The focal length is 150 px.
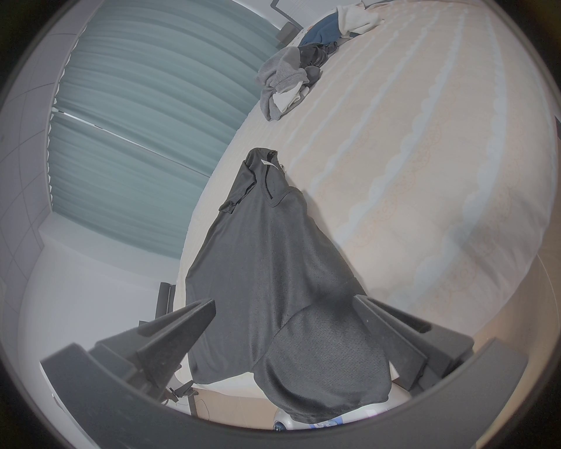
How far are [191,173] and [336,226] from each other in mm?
1845

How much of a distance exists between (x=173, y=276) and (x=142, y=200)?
4.188ft

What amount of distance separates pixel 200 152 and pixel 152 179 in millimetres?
684

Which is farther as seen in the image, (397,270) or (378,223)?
(378,223)

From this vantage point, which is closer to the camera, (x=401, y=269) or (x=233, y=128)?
(x=401, y=269)

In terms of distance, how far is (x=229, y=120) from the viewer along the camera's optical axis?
130.7cm

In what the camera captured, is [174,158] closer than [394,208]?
No

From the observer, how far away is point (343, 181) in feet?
0.52

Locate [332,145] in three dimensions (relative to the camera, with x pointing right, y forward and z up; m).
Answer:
(0.072, 0.188, 0.109)

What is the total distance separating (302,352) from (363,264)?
0.309 feet

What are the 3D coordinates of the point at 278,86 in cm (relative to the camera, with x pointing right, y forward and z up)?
(-0.6, 30.6, 35.5)

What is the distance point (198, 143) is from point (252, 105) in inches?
26.96

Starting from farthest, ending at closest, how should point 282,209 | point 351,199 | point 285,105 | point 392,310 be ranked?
1. point 285,105
2. point 282,209
3. point 351,199
4. point 392,310

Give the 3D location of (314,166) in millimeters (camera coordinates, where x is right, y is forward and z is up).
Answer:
(48, 204, 82)

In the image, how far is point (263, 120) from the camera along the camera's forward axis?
1.730 feet

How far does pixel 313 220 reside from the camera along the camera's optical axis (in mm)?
167

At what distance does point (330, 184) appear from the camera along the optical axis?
6.73 inches

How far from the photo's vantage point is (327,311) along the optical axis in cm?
11.2

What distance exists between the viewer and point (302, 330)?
12.0cm

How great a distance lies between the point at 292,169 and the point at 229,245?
212 millimetres

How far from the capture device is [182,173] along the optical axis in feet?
4.91

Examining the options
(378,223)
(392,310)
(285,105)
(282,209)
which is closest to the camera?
(392,310)

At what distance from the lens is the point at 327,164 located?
18.5 centimetres
